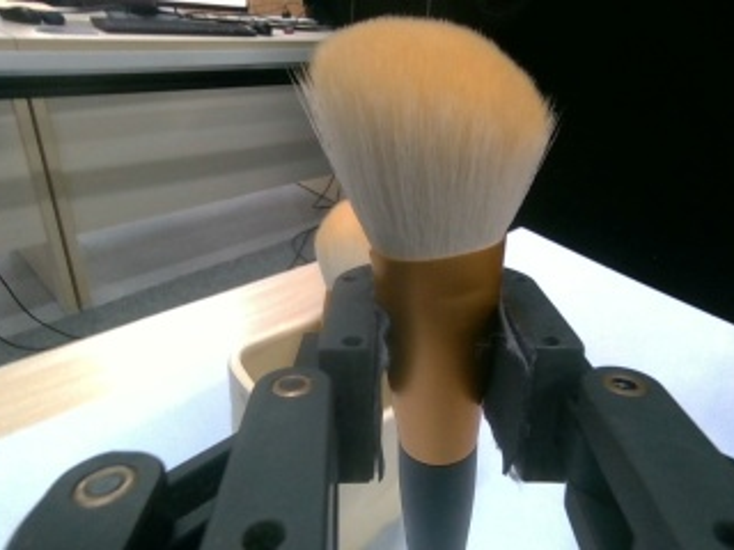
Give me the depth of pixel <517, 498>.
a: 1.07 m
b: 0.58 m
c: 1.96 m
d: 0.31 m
d
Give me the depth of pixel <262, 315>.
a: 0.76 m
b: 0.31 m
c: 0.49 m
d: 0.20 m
c
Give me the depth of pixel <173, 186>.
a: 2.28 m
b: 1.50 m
b
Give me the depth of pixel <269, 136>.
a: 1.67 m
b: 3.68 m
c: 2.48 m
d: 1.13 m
a
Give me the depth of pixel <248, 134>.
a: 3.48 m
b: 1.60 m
b
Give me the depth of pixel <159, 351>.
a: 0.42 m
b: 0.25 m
a
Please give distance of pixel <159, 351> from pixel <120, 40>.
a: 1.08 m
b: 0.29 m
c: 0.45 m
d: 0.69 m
a
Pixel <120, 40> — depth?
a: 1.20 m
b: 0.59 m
a
